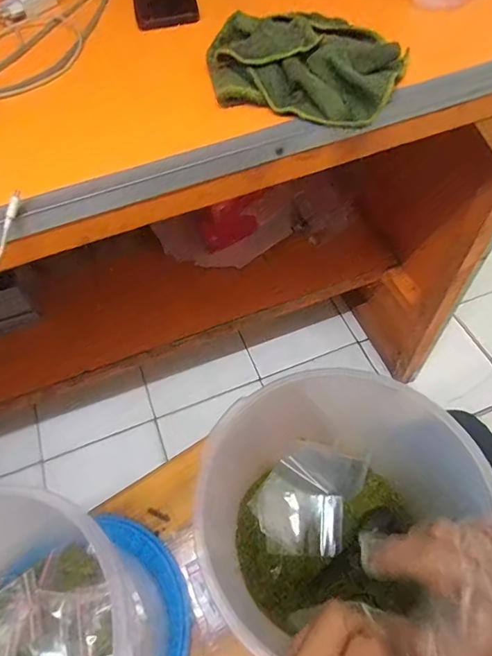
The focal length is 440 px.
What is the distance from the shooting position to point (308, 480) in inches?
22.60

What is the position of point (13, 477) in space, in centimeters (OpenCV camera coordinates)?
(-62.1, 40.0, 116.9)

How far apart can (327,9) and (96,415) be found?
3.342 ft

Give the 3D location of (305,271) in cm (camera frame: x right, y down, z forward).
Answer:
(14.6, -13.9, 107.6)

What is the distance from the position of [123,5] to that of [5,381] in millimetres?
877

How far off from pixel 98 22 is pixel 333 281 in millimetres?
709

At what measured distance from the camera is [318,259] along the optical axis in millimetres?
1059

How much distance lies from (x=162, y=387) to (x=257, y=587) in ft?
2.42

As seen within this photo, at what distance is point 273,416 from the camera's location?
637 mm

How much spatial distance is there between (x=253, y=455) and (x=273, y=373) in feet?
1.97

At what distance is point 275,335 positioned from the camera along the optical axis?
4.196 feet

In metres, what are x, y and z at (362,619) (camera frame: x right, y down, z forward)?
(0.068, 0.171, 0.259)

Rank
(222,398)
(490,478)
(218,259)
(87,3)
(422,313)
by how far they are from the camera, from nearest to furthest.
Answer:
(490,478) < (87,3) < (422,313) < (218,259) < (222,398)

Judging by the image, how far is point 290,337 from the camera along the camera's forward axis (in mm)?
1273

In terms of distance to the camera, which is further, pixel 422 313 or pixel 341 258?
pixel 341 258

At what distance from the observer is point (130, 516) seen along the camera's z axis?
59.7 centimetres

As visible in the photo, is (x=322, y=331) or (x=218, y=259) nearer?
(x=218, y=259)

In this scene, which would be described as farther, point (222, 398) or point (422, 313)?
point (222, 398)

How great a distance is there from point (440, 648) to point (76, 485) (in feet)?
4.12

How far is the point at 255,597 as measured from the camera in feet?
1.66

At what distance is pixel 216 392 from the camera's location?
1187 mm

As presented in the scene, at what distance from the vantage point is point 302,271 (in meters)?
1.08

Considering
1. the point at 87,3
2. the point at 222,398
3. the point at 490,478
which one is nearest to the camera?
the point at 490,478
